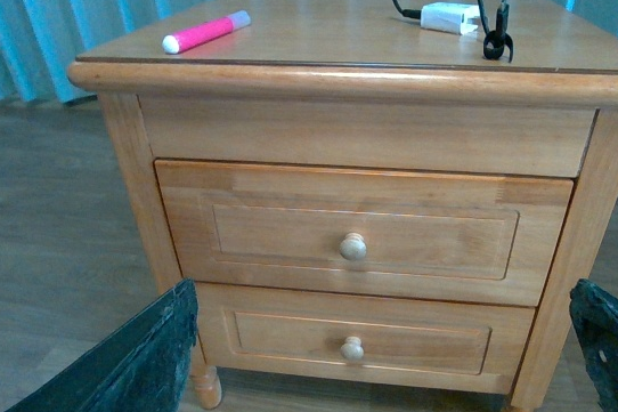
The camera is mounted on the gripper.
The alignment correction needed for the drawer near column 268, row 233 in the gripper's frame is 3.0in to the left and 7.4in down.
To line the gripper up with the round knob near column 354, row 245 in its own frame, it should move 0.2in to the right and 7.2in down.
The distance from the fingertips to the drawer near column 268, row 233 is 13.7in.
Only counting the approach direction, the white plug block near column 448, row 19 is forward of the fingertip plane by 14.9in.
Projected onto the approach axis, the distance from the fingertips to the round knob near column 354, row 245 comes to 10.1in.
